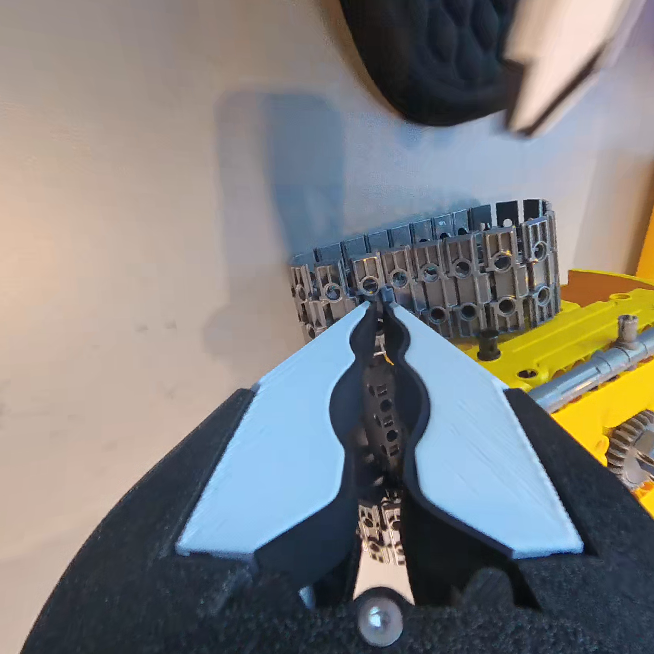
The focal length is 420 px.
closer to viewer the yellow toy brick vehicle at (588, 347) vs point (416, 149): yellow toy brick vehicle at (588, 347)
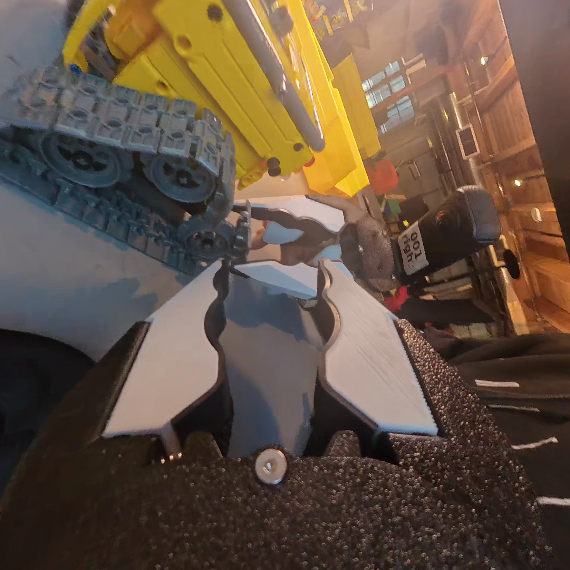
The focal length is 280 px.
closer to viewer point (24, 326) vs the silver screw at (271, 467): silver screw at (271, 467)
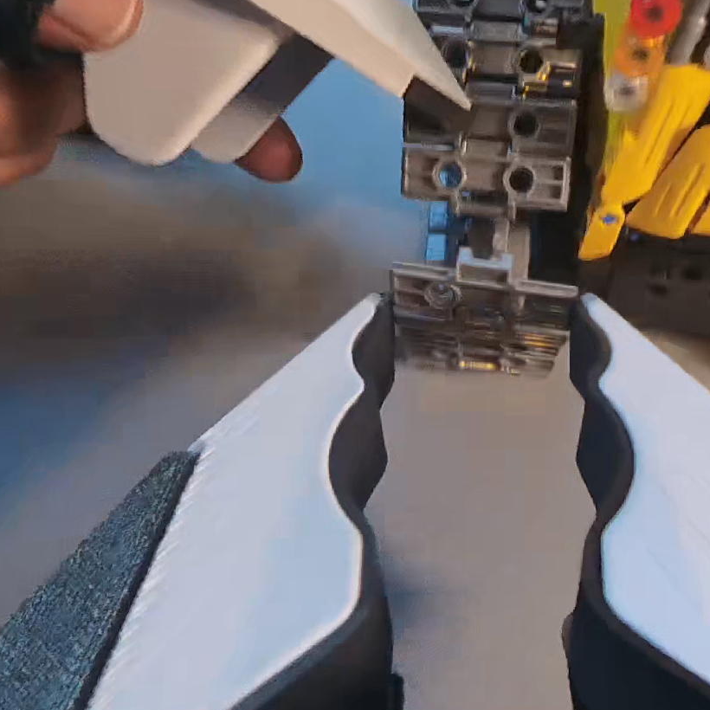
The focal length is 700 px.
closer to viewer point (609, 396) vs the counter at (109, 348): point (609, 396)
